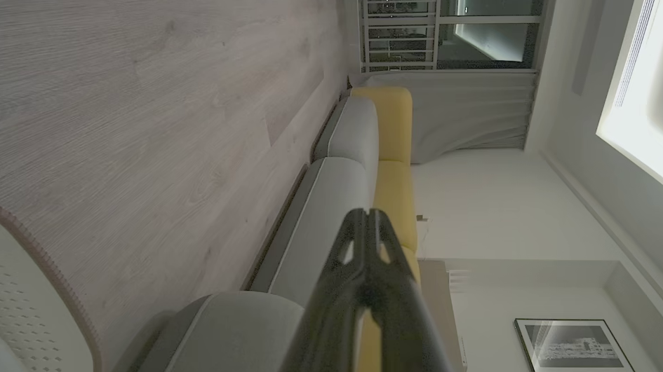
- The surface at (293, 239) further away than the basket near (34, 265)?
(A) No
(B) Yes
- (B) Yes
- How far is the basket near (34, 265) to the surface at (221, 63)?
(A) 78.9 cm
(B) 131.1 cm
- (A) 78.9 cm
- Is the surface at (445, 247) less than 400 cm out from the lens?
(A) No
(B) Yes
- (B) Yes
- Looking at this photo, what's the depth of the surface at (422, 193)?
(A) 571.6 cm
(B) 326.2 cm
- (B) 326.2 cm
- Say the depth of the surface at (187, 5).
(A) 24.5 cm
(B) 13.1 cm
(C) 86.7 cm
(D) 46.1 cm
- (C) 86.7 cm
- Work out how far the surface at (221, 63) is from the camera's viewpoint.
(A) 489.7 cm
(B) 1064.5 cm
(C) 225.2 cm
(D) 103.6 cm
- (D) 103.6 cm
